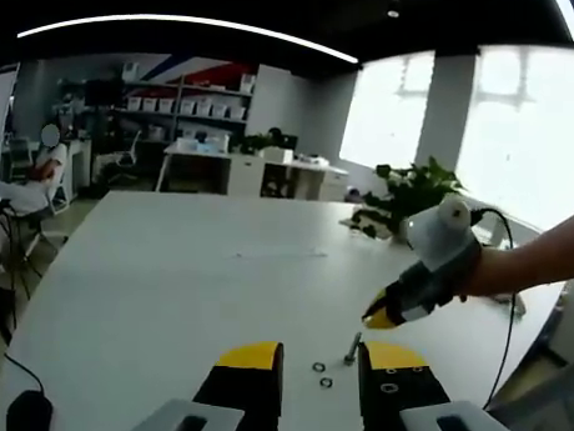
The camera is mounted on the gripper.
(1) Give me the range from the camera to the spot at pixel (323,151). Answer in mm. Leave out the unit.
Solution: 5026
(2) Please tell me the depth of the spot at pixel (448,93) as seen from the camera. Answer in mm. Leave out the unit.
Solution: 2499
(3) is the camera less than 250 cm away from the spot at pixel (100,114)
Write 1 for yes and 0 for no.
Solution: 0
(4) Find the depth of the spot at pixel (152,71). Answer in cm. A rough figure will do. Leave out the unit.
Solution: 447
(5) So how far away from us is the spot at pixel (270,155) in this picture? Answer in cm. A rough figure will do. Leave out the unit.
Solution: 321
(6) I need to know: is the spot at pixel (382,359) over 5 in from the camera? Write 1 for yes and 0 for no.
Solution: 0
